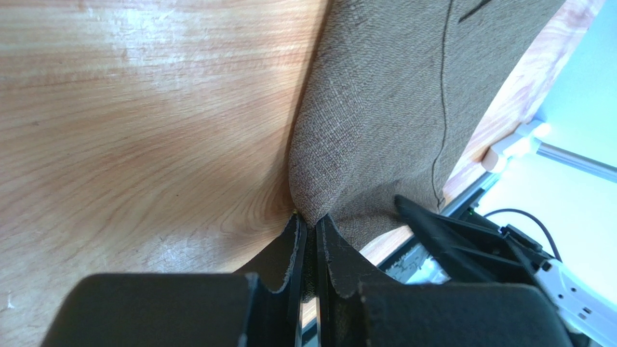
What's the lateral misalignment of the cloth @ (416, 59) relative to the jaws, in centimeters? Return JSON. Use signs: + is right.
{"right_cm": 5.1}
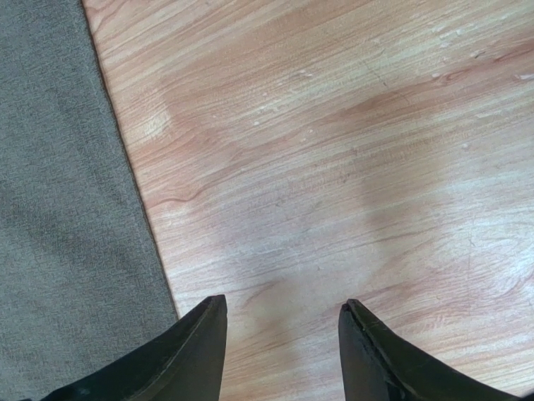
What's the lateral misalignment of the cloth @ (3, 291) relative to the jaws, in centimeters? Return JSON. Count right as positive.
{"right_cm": -19.4}
